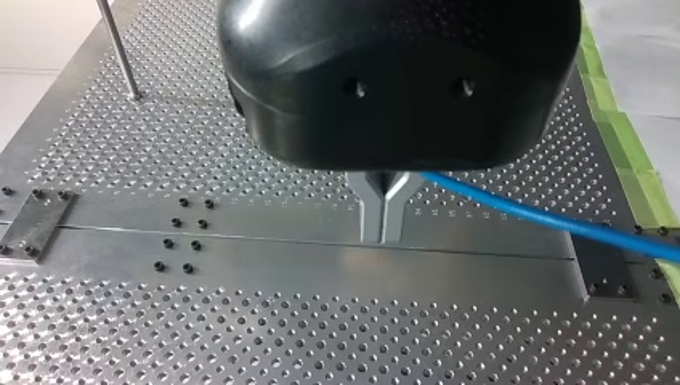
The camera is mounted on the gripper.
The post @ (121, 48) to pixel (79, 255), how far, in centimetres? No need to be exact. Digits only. 29
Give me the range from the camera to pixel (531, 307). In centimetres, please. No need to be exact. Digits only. 50
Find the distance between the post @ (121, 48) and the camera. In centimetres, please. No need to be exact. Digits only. 65
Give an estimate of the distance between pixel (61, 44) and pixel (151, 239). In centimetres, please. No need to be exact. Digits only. 150
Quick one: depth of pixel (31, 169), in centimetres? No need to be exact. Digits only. 61
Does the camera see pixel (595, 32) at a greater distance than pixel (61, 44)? No
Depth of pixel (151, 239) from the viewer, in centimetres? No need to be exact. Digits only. 54
